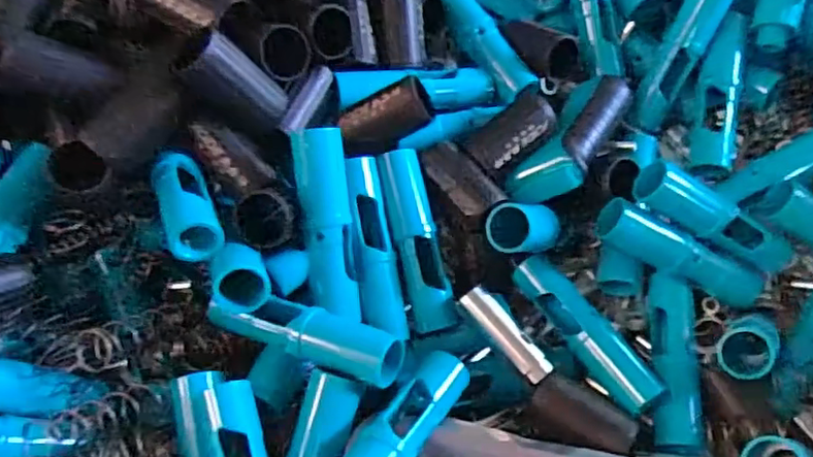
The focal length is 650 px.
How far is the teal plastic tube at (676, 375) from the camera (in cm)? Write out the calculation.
Opposite edges: (668, 273), (681, 454)
Physical size ≈ 11.7 cm
Size in the image = √((681 - 668)² + (454 - 273)²) = 181 px
Distance = focal length · physical size / size in the image = 650 · 11.7 / 181 = 42.0 cm
